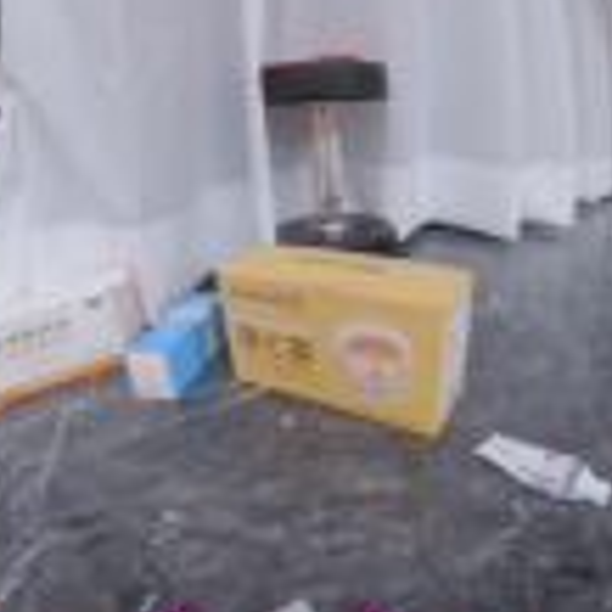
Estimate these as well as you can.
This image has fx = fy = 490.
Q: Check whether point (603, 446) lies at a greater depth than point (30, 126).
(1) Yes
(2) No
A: (2) No
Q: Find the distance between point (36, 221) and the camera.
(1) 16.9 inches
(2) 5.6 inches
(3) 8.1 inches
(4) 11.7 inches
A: (1) 16.9 inches
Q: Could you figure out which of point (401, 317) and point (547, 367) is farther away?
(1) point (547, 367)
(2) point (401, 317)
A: (1) point (547, 367)
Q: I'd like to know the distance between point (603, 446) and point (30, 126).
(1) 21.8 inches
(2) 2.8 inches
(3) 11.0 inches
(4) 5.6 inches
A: (1) 21.8 inches
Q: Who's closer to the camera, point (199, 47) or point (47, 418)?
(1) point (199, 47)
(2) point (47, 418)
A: (2) point (47, 418)
